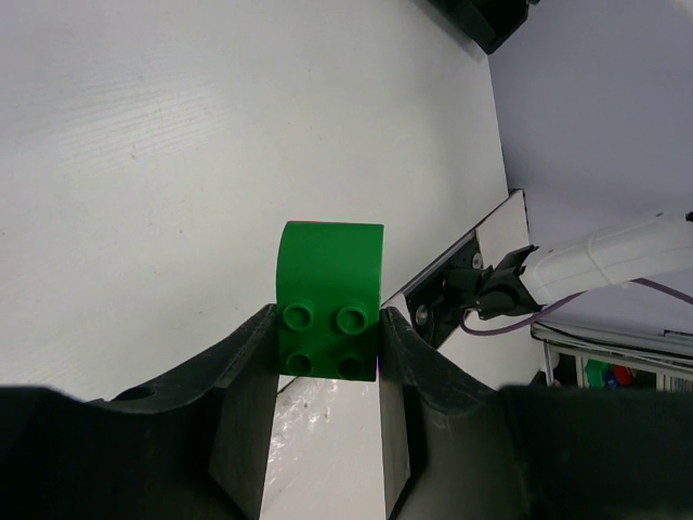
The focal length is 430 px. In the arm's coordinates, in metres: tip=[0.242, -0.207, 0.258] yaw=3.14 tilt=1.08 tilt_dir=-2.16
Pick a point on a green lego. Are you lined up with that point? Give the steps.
Green lego: at (330, 262)
Spot straight below the gripper: (108, 276)
Error right in the image: about -0.016 m, after correcting for the viewing angle (in raw pixels, the point is right of the landing spot)
Error up in the image: about 0.020 m
Image right, in the arm's axes = (cos(yaw), sin(yaw)) = (cos(3.14), sin(3.14)) = (-1.000, 0.002)
Image up, in the arm's axes = (-sin(yaw), cos(yaw)) = (-0.002, -1.000)
Move = error right * image right + error up * image up = -0.016 * (-1.000, 0.002) + 0.020 * (-0.002, -1.000) = (0.016, -0.020) m
New position = tip + move = (0.242, -0.207) + (0.016, -0.020) = (0.258, -0.227) m
Length of the move = sqrt(0.016^2 + (-0.020)^2) = 0.026 m
Lined up (within 0.02 m)? 0.026 >= 0.02, so no
